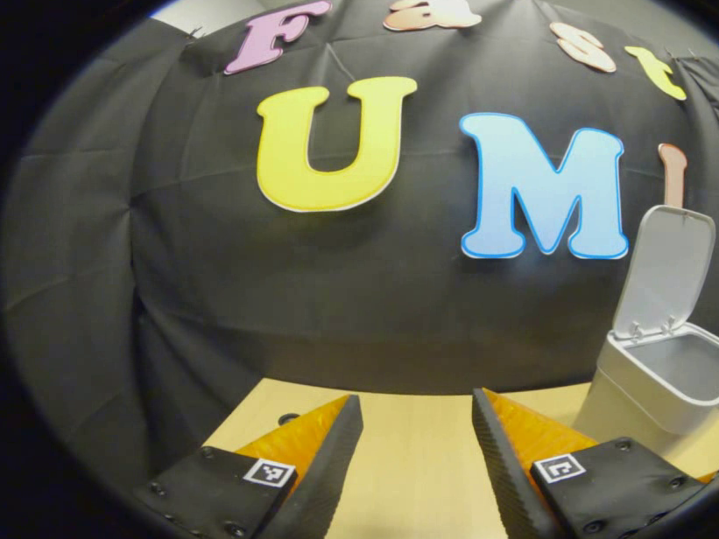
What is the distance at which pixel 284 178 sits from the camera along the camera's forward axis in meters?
0.518

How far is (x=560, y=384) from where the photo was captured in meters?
0.517

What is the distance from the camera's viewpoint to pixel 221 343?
638mm

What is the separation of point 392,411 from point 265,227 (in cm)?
54.1

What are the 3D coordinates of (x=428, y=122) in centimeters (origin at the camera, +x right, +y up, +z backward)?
(12.0, 32.6, -46.2)

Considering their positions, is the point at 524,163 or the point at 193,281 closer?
the point at 524,163

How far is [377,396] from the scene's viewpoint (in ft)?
2.081

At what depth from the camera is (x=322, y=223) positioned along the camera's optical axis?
531 mm

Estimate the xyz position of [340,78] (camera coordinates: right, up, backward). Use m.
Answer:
(-0.067, 0.464, -0.473)

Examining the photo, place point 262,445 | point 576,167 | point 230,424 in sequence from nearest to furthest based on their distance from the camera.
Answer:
point 262,445 < point 576,167 < point 230,424

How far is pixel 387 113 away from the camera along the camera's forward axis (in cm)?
46.5

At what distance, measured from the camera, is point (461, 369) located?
552 mm

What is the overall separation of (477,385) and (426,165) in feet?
1.819

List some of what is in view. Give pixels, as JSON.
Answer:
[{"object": "bin", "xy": [668, 380]}]

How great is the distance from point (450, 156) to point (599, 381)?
500mm

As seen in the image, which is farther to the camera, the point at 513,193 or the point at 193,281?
the point at 193,281

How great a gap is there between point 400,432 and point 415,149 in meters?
0.659

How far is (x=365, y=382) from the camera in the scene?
0.606 metres
